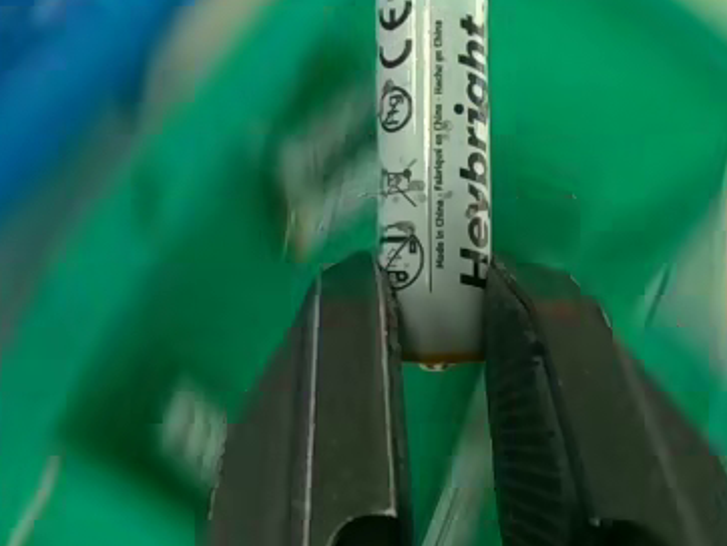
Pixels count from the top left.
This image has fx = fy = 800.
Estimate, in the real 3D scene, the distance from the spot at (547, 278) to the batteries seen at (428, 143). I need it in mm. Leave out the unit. 24
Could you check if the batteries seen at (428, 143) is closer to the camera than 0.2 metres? Yes
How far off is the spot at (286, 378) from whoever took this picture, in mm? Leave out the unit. 70
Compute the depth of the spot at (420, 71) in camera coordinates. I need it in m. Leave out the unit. 0.099
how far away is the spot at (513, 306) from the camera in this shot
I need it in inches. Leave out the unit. 3.1
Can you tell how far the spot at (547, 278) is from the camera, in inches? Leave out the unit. 3.3
